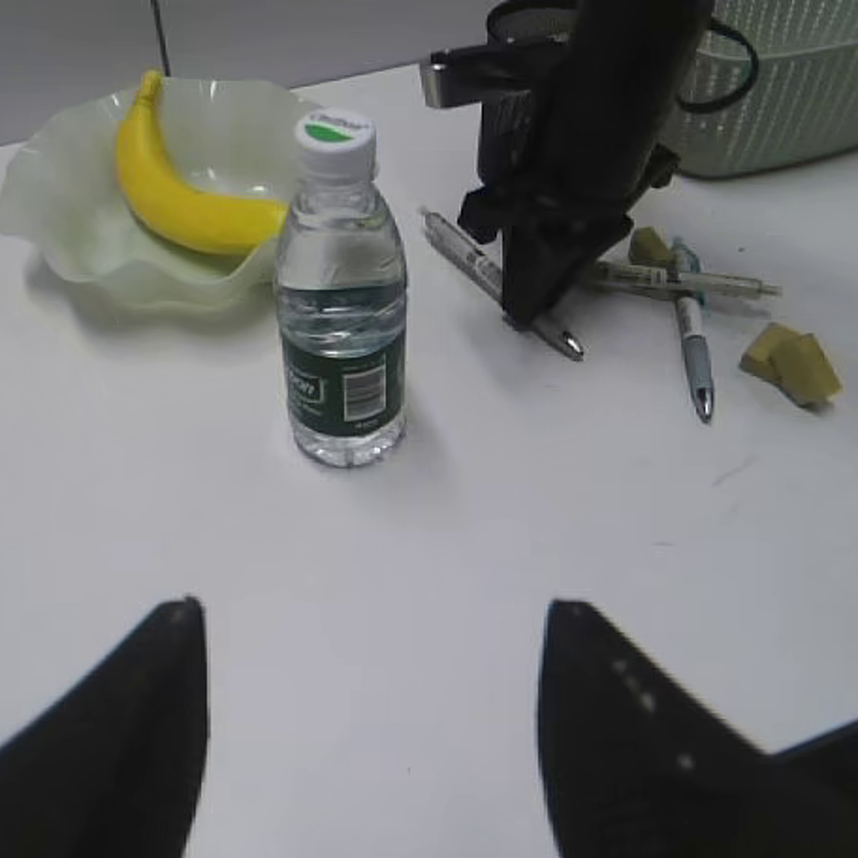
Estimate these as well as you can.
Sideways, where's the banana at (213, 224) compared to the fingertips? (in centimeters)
8.5 cm left
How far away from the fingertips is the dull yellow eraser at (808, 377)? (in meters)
0.409 m
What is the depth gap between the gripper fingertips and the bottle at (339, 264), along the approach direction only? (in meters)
0.267 m
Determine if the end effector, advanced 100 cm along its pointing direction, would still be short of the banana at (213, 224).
no
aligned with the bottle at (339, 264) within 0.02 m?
yes
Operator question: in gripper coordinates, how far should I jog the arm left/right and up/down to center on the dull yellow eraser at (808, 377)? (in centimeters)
22.0 cm right, 7.0 cm down
